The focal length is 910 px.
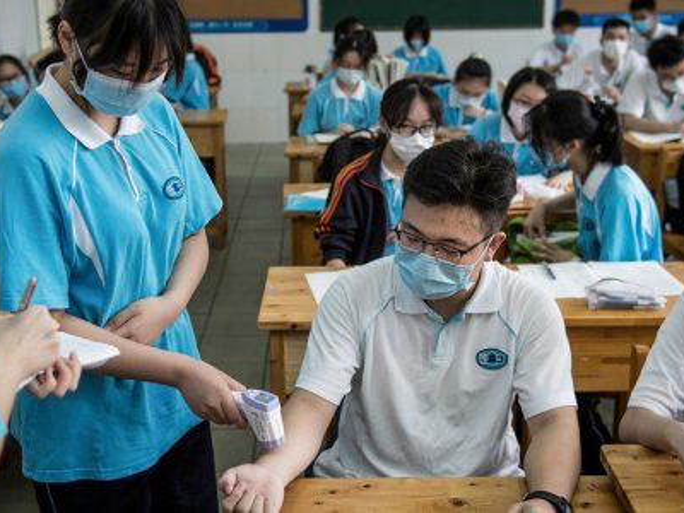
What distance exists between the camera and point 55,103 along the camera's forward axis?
1.46 meters

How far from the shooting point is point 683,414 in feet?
5.89

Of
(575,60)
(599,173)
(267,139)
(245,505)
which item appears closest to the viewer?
(245,505)

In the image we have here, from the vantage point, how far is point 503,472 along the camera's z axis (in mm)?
1711

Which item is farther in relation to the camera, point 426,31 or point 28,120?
point 426,31

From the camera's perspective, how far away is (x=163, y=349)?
5.27ft

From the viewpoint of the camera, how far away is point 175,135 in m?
1.70

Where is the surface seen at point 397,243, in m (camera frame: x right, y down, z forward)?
(0.10, -0.02, 1.69)

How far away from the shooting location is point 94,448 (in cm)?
157

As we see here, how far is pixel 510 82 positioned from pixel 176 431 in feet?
10.5

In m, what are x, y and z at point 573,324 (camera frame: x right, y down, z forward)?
(0.60, 0.18, 2.37)

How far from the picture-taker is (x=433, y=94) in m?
3.13

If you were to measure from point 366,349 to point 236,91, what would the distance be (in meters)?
7.67

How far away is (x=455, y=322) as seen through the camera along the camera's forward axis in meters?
1.69

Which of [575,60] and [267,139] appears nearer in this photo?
[575,60]

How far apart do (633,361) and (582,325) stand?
0.53 m

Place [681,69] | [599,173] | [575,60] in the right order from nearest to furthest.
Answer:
[599,173] → [681,69] → [575,60]

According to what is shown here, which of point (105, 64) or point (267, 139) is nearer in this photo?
point (105, 64)

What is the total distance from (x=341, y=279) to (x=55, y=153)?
1.96 ft

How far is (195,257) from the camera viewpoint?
1719mm

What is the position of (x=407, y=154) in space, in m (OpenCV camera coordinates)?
(0.22, -0.33, 3.00)

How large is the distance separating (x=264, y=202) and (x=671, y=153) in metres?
2.86

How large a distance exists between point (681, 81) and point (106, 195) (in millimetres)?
5073
